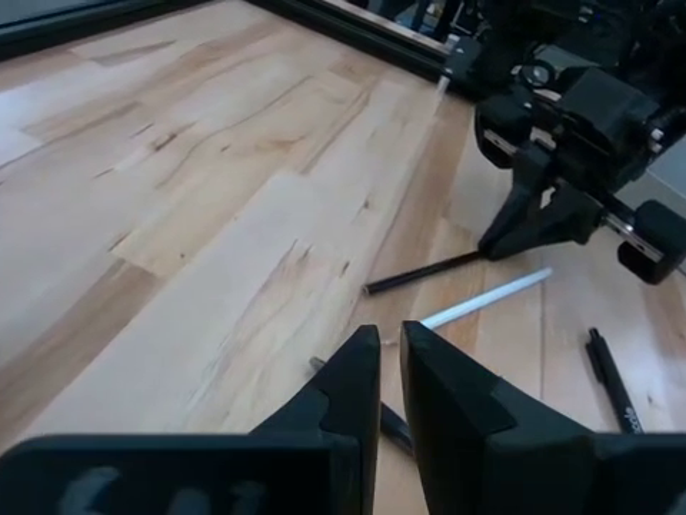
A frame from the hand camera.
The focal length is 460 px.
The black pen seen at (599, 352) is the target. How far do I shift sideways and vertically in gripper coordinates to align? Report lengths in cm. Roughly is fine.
16 cm right, then 11 cm down
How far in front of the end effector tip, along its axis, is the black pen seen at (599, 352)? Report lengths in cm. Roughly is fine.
Approx. 17 cm
